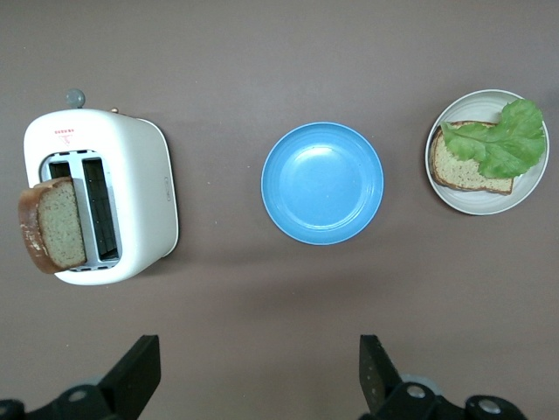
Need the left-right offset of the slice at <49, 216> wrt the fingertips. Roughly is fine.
25 centimetres to the left
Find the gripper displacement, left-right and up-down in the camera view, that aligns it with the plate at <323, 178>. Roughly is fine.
8 centimetres to the right, 8 centimetres up
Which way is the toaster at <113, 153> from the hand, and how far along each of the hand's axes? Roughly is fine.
20 centimetres to the left, 11 centimetres up, 26 centimetres forward
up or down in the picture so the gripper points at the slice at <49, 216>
up
